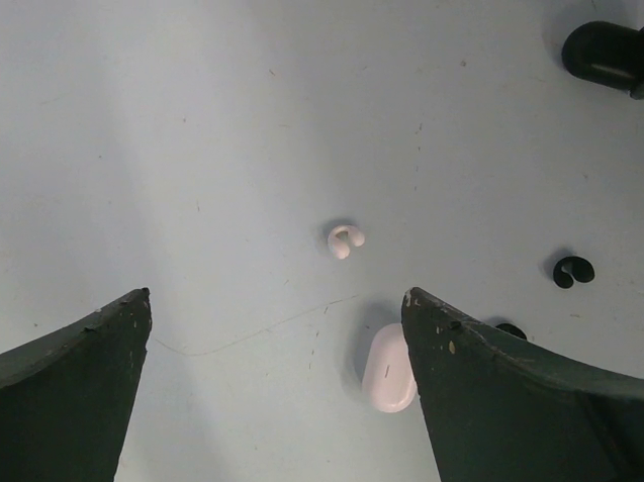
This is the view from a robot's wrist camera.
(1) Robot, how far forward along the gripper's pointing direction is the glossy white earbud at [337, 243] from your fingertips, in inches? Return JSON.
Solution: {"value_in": 5.1}
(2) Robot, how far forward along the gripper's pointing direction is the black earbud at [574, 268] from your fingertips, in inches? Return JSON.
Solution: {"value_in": 4.5}
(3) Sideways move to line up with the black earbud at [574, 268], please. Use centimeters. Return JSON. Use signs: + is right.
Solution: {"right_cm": 22.7}
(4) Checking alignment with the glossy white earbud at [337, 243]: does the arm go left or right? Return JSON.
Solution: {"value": "right"}
